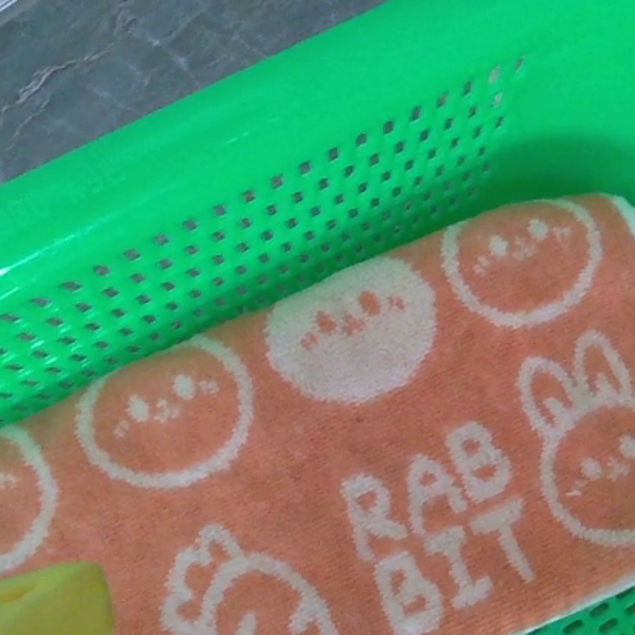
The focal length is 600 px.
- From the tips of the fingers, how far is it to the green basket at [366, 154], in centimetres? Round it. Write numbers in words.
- Ten centimetres.
